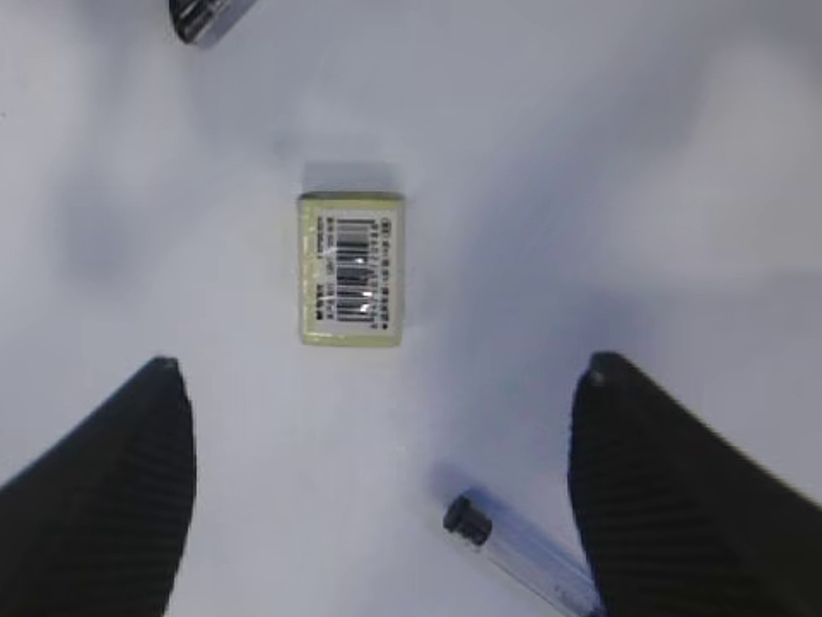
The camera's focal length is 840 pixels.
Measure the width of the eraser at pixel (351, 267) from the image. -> 2.2 centimetres.
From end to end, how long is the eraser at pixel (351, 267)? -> 3.2 centimetres.
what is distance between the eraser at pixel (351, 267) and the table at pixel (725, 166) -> 8.1 centimetres.
